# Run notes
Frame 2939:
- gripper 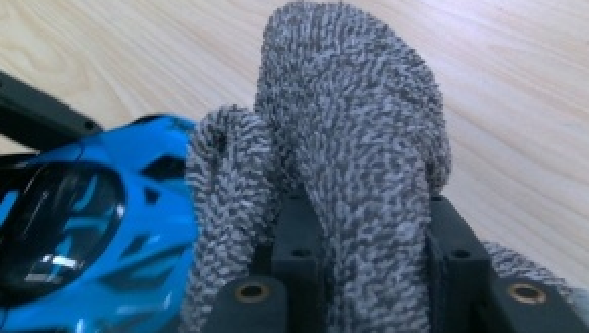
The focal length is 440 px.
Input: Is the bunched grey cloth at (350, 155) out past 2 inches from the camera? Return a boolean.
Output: true
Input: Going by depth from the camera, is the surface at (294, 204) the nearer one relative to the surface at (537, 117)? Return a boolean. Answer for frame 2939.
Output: true
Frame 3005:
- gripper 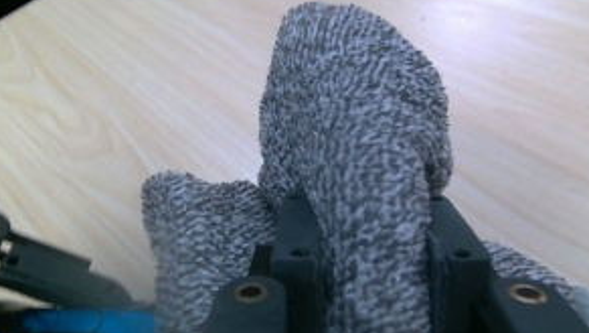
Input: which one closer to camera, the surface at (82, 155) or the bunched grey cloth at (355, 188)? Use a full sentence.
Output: Measured from the camera, the closer of the surface at (82, 155) and the bunched grey cloth at (355, 188) is the bunched grey cloth at (355, 188).
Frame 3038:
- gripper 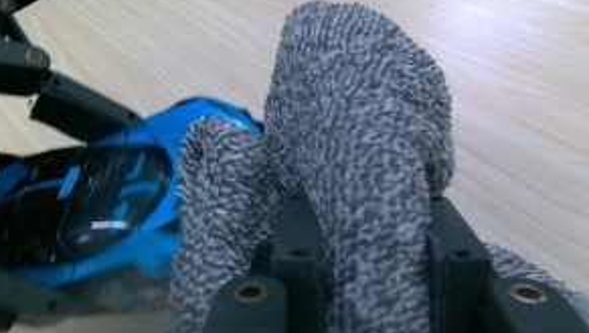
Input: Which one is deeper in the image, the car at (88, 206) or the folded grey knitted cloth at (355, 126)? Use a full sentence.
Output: Comparing the car at (88, 206) and the folded grey knitted cloth at (355, 126), the more distant object is the car.
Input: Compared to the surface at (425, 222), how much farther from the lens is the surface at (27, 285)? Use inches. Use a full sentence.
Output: Relative to the surface at (425, 222), the surface at (27, 285) is further back by 1.9 inches.
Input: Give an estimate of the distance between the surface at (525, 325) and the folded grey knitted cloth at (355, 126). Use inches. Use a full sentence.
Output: distance from the surface at (525, 325) to the folded grey knitted cloth at (355, 126) is roughly 1.8 inches
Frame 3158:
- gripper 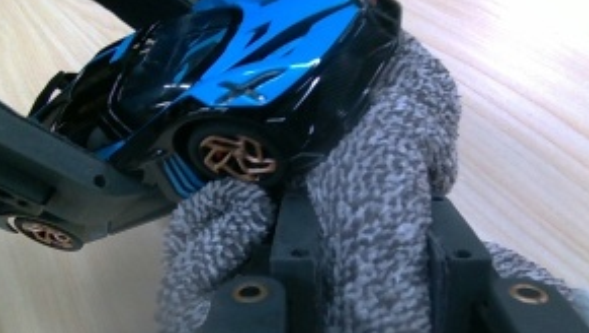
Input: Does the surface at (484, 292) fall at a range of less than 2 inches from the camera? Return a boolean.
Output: false
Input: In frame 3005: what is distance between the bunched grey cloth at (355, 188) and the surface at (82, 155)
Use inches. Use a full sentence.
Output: Taking depth into account, the bunched grey cloth at (355, 188) and the surface at (82, 155) are 10.5 inches apart.
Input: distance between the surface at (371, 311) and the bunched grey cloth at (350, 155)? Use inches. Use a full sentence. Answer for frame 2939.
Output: The distance of the surface at (371, 311) from the bunched grey cloth at (350, 155) is about 1.2 inches.
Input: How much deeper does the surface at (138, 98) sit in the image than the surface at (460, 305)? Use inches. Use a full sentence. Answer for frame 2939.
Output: Relative to the camera, the surface at (138, 98) is deeper than the surface at (460, 305) by 7.9 inches.
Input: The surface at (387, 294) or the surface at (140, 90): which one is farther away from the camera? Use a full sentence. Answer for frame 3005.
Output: Measured from the camera, the farther of the surface at (387, 294) and the surface at (140, 90) is the surface at (140, 90).
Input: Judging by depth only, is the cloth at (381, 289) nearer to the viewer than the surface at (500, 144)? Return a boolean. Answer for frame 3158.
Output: true
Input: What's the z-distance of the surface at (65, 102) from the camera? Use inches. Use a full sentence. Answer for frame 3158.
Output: Along the camera's viewing axis, the surface at (65, 102) is 5.2 inches out.
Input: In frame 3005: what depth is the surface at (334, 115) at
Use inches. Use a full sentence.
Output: The surface at (334, 115) appears at a camera distance of 3.6 inches.
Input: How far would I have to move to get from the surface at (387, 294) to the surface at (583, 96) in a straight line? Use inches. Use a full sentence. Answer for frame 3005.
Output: As the crow flies, the surface at (387, 294) to the surface at (583, 96) is 9.4 inches.
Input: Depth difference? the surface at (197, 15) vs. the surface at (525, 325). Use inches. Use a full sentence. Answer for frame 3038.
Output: Measured from the camera, the surface at (197, 15) sits behind the surface at (525, 325) by 12.6 inches.
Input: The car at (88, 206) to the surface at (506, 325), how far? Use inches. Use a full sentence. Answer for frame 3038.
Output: The car at (88, 206) and the surface at (506, 325) sit about 4.9 inches from each other.
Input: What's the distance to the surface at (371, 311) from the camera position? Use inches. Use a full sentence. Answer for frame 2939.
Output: The camera sees the surface at (371, 311) at a depth of 2.9 inches.
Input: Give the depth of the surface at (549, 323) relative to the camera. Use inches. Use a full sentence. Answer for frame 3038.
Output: The z-distance from the camera to the surface at (549, 323) is 2.3 inches.
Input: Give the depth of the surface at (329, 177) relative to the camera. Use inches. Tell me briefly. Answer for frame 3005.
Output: The scene depth at the surface at (329, 177) is 3.4 inches.
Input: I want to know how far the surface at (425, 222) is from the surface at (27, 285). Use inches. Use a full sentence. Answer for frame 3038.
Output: The segment joining the surface at (425, 222) and the surface at (27, 285) has a length of 4.5 inches.
